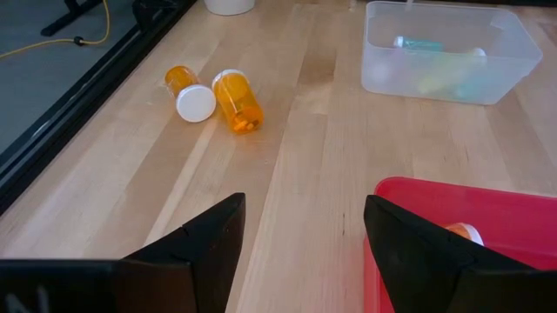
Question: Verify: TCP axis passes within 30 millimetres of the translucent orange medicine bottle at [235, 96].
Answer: No.

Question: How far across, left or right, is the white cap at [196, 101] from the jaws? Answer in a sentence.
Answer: My estimate is 107 millimetres left.

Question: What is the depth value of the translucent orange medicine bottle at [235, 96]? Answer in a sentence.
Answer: I'd estimate 315 millimetres.

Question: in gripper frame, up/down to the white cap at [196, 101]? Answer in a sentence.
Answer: That's 9 millimetres up, gripper frame.

